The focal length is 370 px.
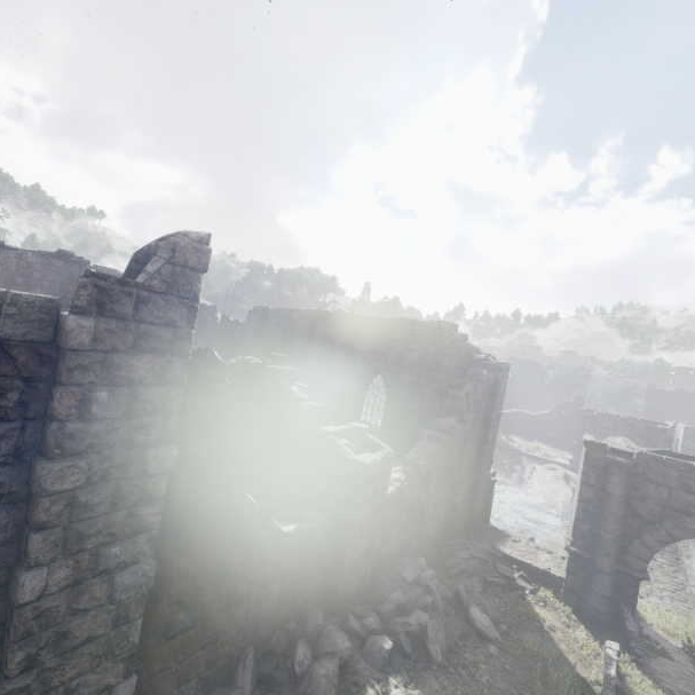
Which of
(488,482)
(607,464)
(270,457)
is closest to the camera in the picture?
(270,457)

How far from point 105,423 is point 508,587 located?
13543mm

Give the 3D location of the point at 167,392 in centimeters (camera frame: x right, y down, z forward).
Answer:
(-217, 54, 441)

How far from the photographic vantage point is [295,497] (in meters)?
9.33

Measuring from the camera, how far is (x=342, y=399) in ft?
68.1

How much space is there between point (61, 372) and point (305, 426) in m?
6.45

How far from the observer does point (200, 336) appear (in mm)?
26229

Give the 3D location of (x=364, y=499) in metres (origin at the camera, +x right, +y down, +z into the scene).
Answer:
(0.38, 3.38, 8.11)

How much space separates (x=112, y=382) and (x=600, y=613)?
15607 millimetres

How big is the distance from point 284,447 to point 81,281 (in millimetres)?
7063

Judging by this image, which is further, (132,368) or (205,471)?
(205,471)

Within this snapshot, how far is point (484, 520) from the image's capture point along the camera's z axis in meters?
17.7

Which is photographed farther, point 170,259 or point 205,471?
point 205,471

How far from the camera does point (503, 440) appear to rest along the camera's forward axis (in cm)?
4494

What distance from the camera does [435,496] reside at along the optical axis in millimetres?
12589

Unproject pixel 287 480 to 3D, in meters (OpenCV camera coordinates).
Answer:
(-1.56, 3.48, 9.55)

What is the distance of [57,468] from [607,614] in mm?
15616

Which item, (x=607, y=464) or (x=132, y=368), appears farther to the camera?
(x=607, y=464)

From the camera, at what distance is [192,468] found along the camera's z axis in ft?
16.7

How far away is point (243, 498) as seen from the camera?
5910 mm

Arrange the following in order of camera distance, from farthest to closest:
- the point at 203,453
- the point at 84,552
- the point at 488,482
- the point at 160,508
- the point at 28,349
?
the point at 488,482 → the point at 203,453 → the point at 160,508 → the point at 84,552 → the point at 28,349

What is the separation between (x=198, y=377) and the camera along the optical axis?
16.4 feet

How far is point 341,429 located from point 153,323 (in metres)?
5.78
